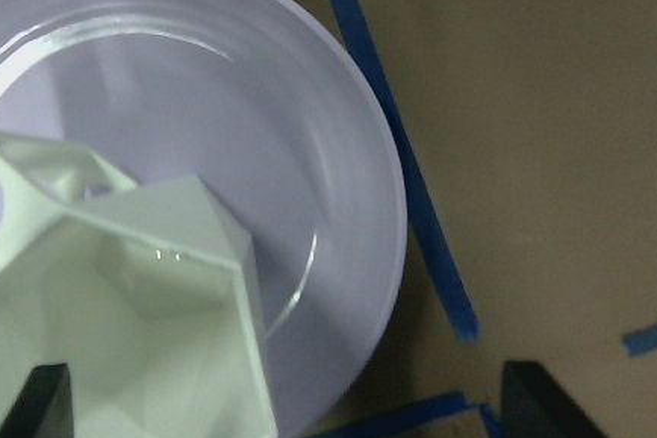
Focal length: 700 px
Work out how much the end effector should move sideways and vertically to point at the plate seen at (159, 56).

2 in left and 3 in up, roughly.

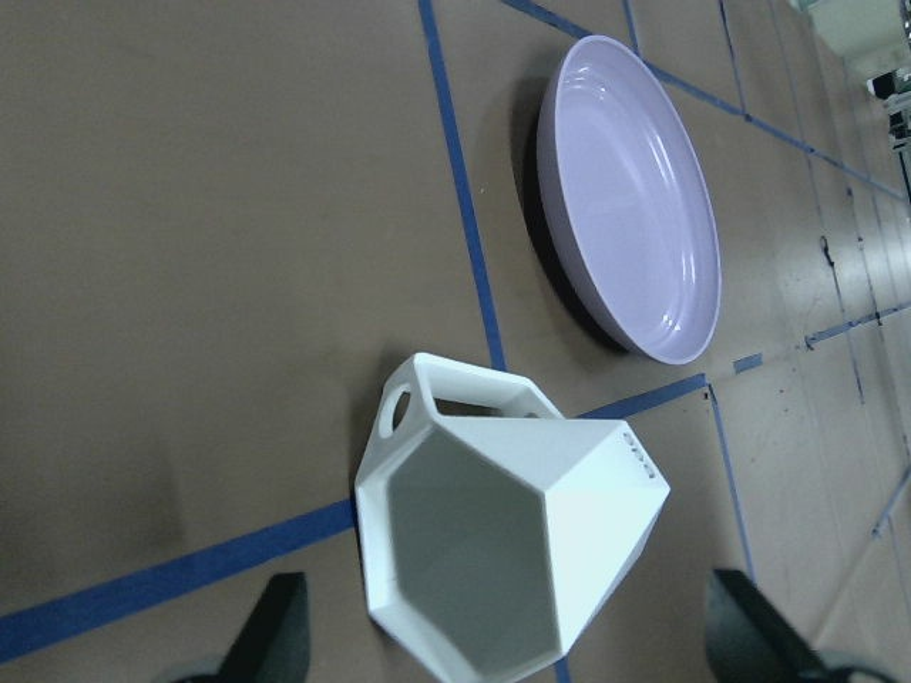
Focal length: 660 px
Work out how much the end effector should move sideways and vertically to point at the plate seen at (624, 195).

4 in right and 5 in up, roughly.

